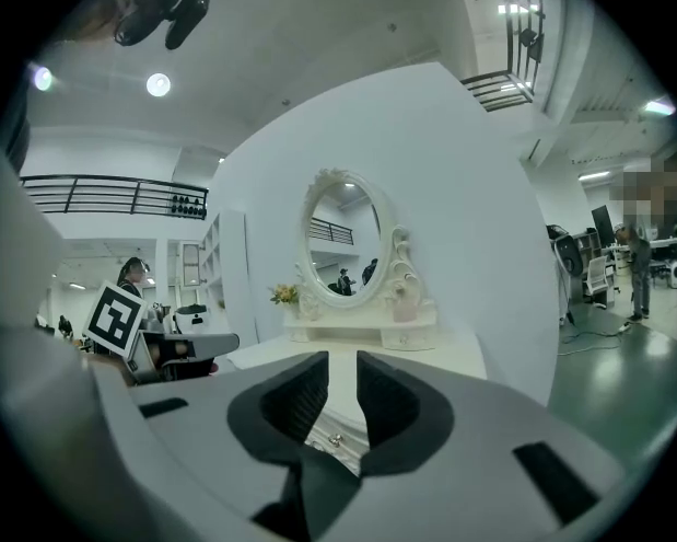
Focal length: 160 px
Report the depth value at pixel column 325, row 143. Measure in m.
0.853m or so.
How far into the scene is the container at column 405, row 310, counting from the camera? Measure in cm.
The container at column 405, row 310 sits about 48.8cm away.
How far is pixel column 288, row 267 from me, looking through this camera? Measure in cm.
104.6cm or so.
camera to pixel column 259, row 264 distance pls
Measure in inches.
Maybe 50.4in.
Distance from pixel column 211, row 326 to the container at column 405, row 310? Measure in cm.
My estimate is 210.4cm.
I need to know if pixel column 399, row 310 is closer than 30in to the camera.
yes
